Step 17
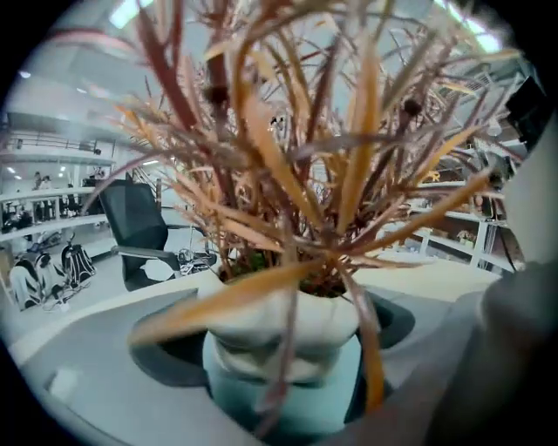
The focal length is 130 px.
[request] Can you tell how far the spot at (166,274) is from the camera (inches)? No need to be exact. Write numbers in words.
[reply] twenty-one inches
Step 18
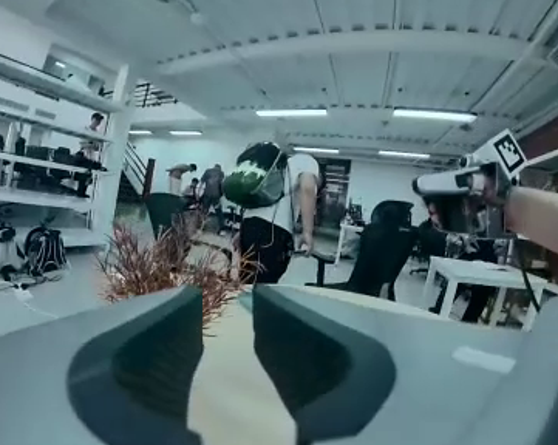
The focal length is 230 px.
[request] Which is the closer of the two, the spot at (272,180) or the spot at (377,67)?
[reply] the spot at (272,180)
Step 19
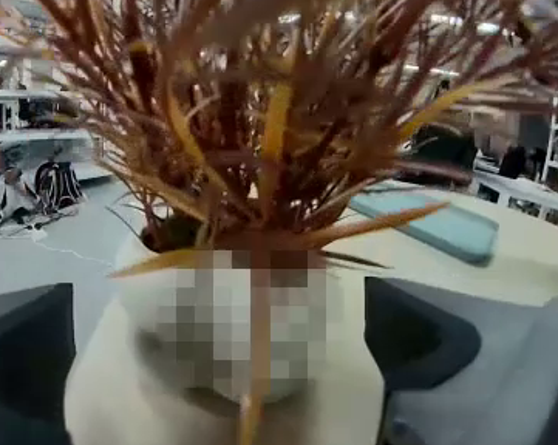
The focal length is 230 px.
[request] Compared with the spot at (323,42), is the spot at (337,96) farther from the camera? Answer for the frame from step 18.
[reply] yes
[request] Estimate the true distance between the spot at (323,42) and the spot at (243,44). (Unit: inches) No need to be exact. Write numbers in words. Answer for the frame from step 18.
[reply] thirty-nine inches
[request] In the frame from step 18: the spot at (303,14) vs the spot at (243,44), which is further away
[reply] the spot at (243,44)
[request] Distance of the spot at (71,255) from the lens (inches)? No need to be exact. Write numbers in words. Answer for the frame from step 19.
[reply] forty-two inches
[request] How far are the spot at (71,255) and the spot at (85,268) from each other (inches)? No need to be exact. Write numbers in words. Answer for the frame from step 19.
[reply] seven inches
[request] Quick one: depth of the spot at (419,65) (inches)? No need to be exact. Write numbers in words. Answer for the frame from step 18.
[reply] ninety-three inches
